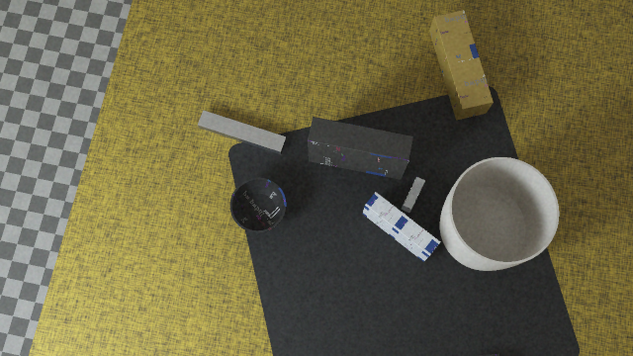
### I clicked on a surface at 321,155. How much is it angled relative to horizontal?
90 degrees

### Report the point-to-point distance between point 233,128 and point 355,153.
8 inches

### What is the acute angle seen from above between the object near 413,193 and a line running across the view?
64 degrees

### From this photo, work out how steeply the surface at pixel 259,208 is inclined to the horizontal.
0 degrees

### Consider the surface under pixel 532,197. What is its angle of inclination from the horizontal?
87 degrees

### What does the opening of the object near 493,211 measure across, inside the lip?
6 inches

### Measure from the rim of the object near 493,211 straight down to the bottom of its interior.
5 inches

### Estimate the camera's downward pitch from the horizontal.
76 degrees

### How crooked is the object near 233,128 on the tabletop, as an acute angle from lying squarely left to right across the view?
19 degrees

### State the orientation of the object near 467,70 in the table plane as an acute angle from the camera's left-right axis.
77 degrees

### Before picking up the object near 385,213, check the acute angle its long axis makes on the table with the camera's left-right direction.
39 degrees

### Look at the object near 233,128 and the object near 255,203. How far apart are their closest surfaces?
2 inches

